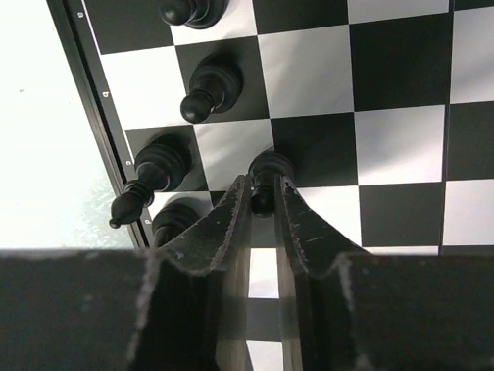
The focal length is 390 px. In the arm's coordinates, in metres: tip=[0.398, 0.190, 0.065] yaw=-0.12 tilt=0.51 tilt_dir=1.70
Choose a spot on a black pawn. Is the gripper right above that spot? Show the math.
Black pawn: pixel (195, 3)
Where the gripper would land: (267, 165)
Gap right in the image ≈ -0.023 m
Gap up in the image ≈ 0.066 m
Image right, in the arm's axes = (cos(yaw), sin(yaw)) = (cos(-0.12), sin(-0.12)) = (0.993, -0.120)
Image up, in the arm's axes = (-sin(yaw), cos(yaw)) = (0.120, 0.993)
Move = gap right × image right + gap up × image up = -0.023 × (0.993, -0.120) + 0.066 × (0.120, 0.993) = (-0.015, 0.068) m
Goal = tip + move = (0.398, 0.190) + (-0.015, 0.068) = (0.383, 0.258) m
Distance to move = √((-0.015)² + 0.068²) = 0.070 m
Lined up (within 0.02 m)? 0.070 ≥ 0.02, so no
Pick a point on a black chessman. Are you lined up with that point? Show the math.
Black chessman: pixel (162, 164)
Where the gripper would land: (267, 165)
Gap right in the image ≈ -0.048 m
Gap up in the image ≈ -0.003 m
Image right, in the arm's axes = (cos(yaw), sin(yaw)) = (cos(-0.12), sin(-0.12)) = (0.993, -0.120)
Image up, in the arm's axes = (-sin(yaw), cos(yaw)) = (0.120, 0.993)
Move = gap right × image right + gap up × image up = -0.048 × (0.993, -0.120) + (-0.003) × (0.120, 0.993) = (-0.048, 0.003) m
Goal = tip + move = (0.398, 0.190) + (-0.048, 0.003) = (0.350, 0.193) m
Distance to move = √((-0.048)² + 0.003²) = 0.048 m
Lined up (within 0.02 m)? 0.048 ≥ 0.02, so no
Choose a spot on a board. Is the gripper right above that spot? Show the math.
Board: pixel (397, 32)
Where the gripper would land: (267, 165)
Gap right in the image ≈ 0.048 m
Gap up in the image ≈ 0.054 m
Image right, in the arm's axes = (cos(yaw), sin(yaw)) = (cos(-0.12), sin(-0.12)) = (0.993, -0.120)
Image up, in the arm's axes = (-sin(yaw), cos(yaw)) = (0.120, 0.993)
Move = gap right × image right + gap up × image up = 0.048 × (0.993, -0.120) + 0.054 × (0.120, 0.993) = (0.054, 0.048) m
Goal = tip + move = (0.398, 0.190) + (0.054, 0.048) = (0.452, 0.238) m
Distance to move = √(0.054² + 0.048²) = 0.072 m
Lined up (within 0.02 m)? 0.072 ≥ 0.02, so no
